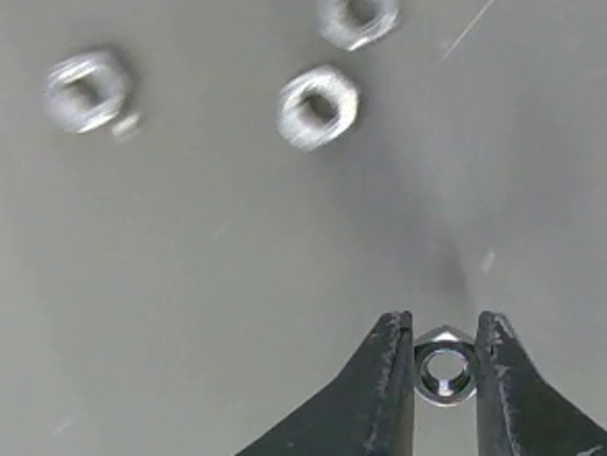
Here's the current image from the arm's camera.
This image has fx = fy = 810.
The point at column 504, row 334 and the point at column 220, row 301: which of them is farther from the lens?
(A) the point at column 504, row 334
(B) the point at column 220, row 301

B

